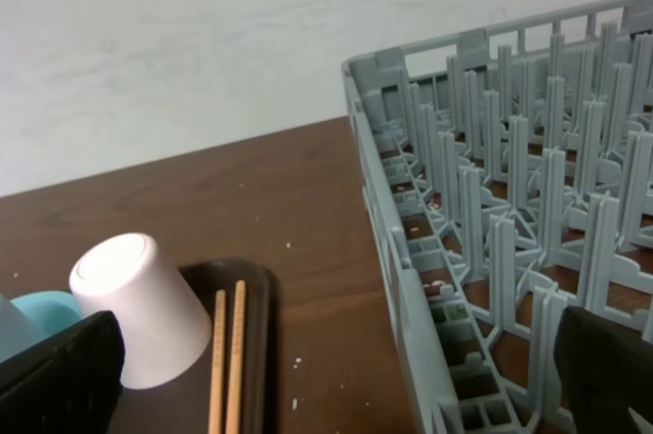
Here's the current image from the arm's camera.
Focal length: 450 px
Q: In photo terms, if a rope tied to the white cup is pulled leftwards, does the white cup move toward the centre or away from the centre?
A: Away from the centre.
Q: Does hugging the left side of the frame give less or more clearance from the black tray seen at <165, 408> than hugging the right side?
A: Less.
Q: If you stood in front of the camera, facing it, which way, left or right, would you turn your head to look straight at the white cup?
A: Right.
